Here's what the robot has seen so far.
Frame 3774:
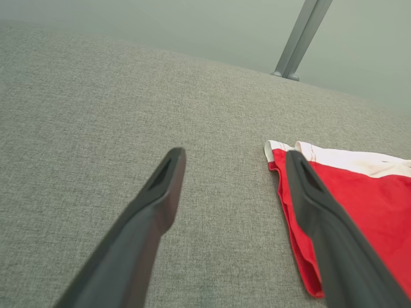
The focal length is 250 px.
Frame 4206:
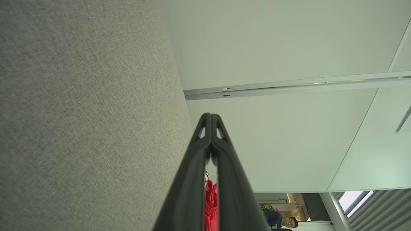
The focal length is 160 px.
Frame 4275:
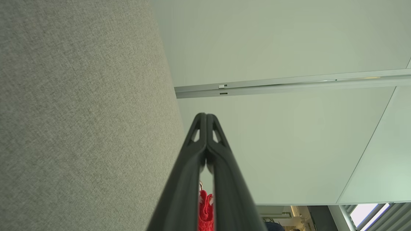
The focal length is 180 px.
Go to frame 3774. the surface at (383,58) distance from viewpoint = 0.68 m
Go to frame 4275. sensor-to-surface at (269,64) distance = 0.66 m
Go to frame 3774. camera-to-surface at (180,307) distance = 0.15 m
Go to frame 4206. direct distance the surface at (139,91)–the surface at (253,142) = 0.85 m
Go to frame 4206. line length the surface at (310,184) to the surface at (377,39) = 1.03 m
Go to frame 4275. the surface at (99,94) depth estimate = 0.17 m
